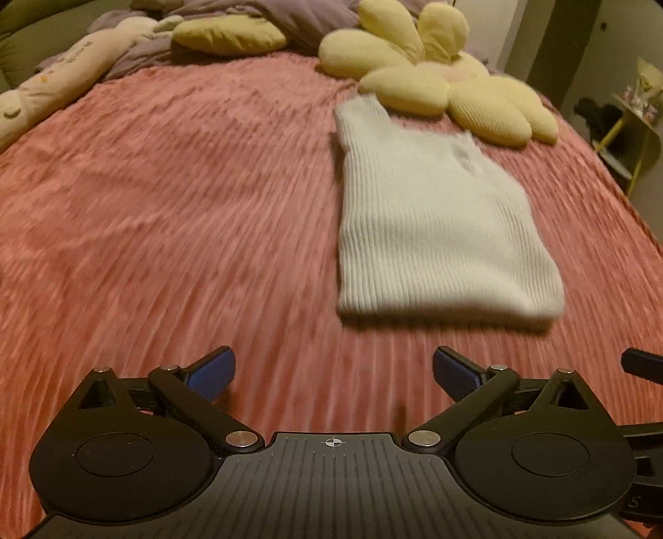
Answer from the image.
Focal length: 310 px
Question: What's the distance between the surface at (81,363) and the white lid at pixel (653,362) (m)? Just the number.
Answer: White lid not visible.

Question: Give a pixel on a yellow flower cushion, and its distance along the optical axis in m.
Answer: (439,79), 0.454 m

